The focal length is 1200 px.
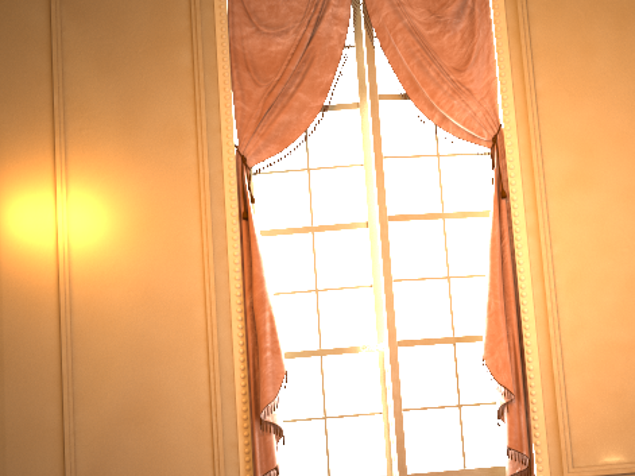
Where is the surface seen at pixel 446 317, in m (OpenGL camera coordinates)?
(0.63, -0.39, -5.81)

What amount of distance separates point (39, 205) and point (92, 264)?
355 millimetres

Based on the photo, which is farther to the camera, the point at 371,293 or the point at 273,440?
the point at 371,293

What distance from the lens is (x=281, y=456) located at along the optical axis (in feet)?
19.1

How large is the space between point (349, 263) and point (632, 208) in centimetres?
143

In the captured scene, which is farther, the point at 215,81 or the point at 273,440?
the point at 215,81

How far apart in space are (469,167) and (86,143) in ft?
6.06

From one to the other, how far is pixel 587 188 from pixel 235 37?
1.89m

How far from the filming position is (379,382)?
5.85 m

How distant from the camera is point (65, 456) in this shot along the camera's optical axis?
17.7 feet

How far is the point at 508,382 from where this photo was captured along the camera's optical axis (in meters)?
5.44

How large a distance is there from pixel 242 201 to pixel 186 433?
44.4 inches

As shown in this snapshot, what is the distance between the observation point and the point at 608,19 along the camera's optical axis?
5633mm

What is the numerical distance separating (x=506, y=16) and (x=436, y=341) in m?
1.63

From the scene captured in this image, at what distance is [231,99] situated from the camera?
19.4 ft

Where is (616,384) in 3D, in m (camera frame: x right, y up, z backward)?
(1.37, -0.67, -5.35)

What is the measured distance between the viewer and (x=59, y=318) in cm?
555

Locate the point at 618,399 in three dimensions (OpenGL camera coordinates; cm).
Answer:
(137, -74, -533)

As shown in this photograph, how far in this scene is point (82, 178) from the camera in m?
5.72

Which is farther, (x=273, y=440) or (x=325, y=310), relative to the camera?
(x=325, y=310)

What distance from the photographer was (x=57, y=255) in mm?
5605
